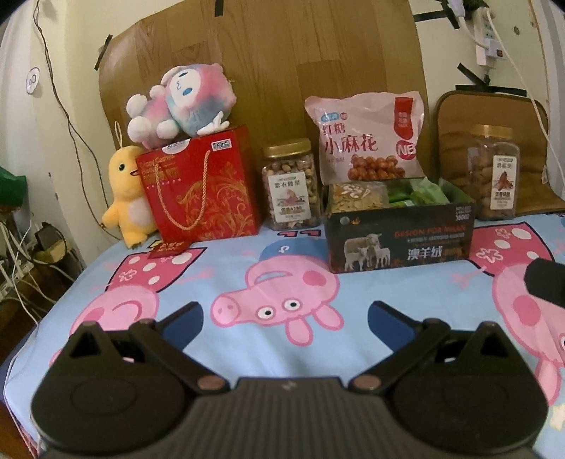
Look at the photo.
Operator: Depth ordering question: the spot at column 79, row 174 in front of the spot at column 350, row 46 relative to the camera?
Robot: No
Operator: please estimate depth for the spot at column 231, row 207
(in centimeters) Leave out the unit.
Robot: 45.2
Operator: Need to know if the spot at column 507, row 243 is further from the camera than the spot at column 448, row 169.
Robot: No
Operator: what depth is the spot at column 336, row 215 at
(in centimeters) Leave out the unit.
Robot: 29.4
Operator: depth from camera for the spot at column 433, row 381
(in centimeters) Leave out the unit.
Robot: 5.3
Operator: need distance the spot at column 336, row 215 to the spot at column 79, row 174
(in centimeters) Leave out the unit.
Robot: 71.7
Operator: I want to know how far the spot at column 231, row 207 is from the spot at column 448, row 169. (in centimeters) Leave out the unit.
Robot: 45.7
